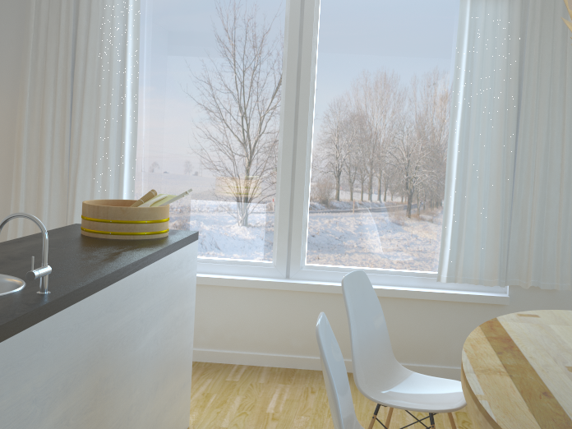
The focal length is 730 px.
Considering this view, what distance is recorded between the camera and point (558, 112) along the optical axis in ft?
13.8

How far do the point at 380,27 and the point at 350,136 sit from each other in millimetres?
702

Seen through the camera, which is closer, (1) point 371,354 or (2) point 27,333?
(2) point 27,333

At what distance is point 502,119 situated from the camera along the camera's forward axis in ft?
13.8

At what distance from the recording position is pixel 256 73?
4.55m

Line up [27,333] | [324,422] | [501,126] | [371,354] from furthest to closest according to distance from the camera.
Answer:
[501,126], [324,422], [371,354], [27,333]

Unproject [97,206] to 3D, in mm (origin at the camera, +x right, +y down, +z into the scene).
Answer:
(-795, -35, 3139)

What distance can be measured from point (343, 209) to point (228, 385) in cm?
125

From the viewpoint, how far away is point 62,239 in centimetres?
305

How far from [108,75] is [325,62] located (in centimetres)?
133

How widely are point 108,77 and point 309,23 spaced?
1.27 meters

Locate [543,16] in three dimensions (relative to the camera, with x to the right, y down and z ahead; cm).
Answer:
(152, -117, 416)

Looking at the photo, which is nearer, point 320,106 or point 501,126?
point 501,126

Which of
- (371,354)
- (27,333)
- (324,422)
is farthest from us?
(324,422)

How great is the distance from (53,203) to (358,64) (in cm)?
207

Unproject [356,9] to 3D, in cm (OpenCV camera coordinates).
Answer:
(43, -127, 444)

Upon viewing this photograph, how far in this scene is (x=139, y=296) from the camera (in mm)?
2681

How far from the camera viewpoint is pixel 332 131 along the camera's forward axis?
452 centimetres

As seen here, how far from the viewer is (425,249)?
4521mm

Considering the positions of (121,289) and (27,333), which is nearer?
(27,333)

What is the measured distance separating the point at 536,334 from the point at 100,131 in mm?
2894

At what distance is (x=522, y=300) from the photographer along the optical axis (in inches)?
173

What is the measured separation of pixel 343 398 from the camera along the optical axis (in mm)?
2252
